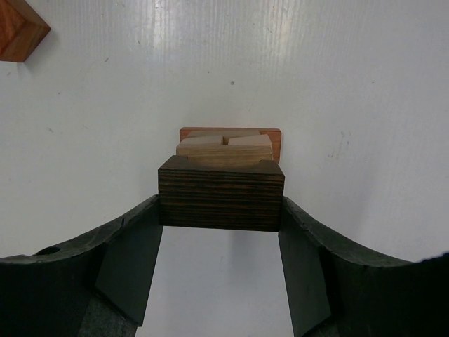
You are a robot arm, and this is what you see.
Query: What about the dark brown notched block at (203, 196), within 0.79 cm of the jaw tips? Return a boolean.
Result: false
